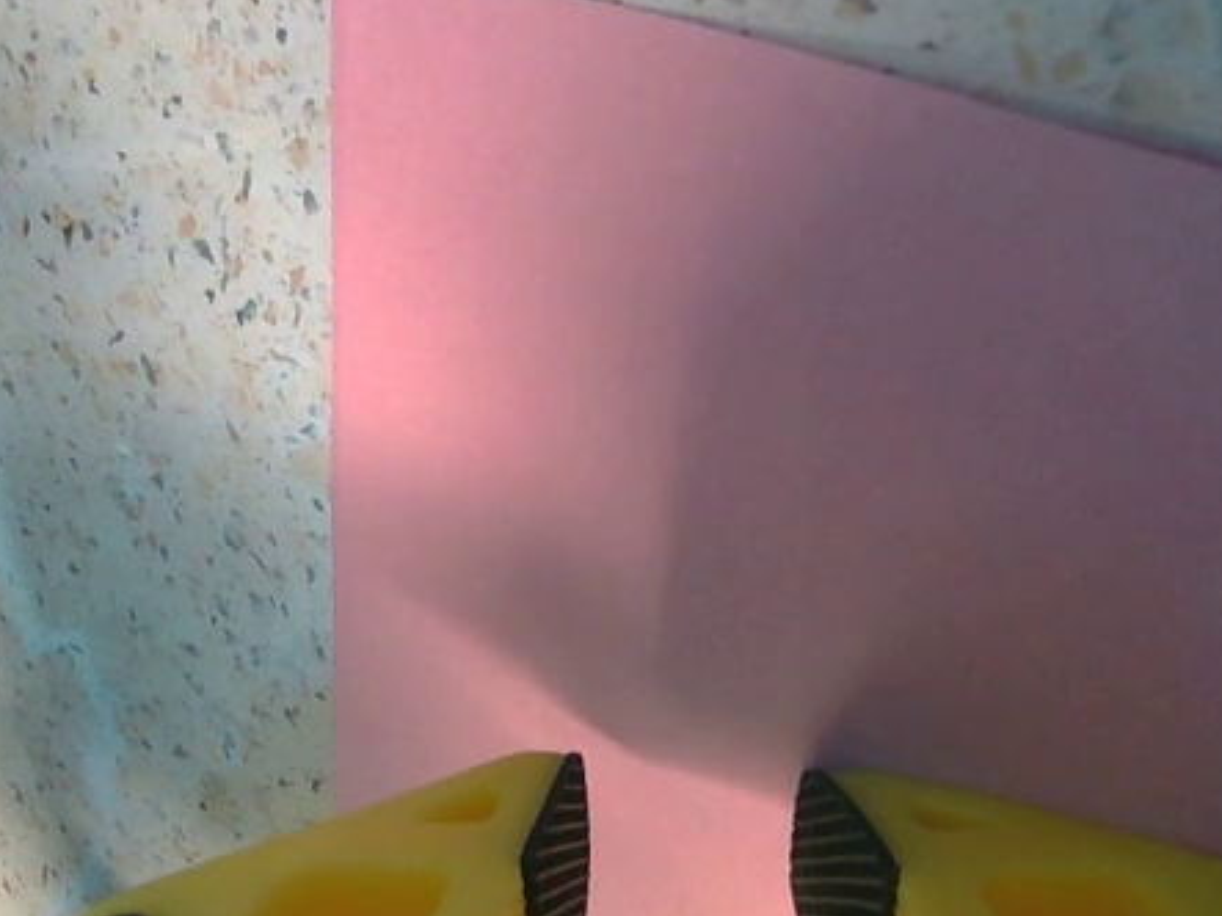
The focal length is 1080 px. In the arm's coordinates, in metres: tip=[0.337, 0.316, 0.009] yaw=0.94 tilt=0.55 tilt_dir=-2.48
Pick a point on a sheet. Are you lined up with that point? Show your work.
Sheet: pixel (911, 448)
Spot straight below the gripper: (729, 781)
Gap right in the image ≈ 0.015 m
Gap up in the image ≈ 0.035 m
Image right, in the arm's axes = (cos(yaw), sin(yaw)) = (cos(0.94), sin(0.94)) = (0.590, 0.808)
Image up, in the arm's axes = (-sin(yaw), cos(yaw)) = (-0.808, 0.590)
Move = gap right · image right + gap up · image up = 0.015 · (0.590, 0.808) + 0.035 · (-0.808, 0.590) = (-0.019, 0.033) m
Target = tip + move = (0.337, 0.316) + (-0.019, 0.033) = (0.318, 0.349) m
Length of the move = √((-0.019)² + 0.033²) = 0.038 m
Lined up (within 0.02 m)? 0.038 ≥ 0.02, so no
